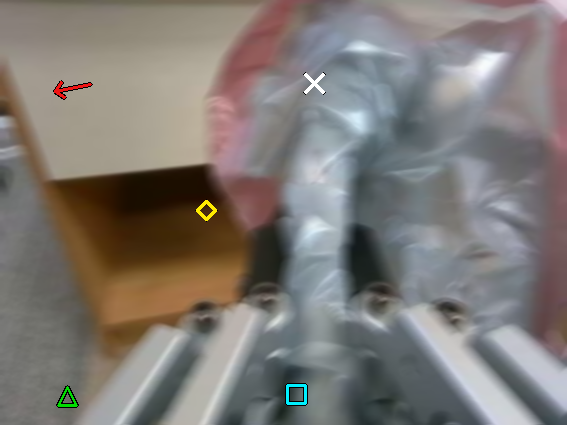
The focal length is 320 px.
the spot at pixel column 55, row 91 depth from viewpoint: 28 centimetres.
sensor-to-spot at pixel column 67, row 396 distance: 46 centimetres.
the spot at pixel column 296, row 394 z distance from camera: 9 centimetres.
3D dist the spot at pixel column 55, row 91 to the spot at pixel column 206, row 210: 35 centimetres.
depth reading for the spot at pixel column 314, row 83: 12 centimetres.
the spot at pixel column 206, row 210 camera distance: 62 centimetres.
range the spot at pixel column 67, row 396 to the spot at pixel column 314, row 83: 54 centimetres.
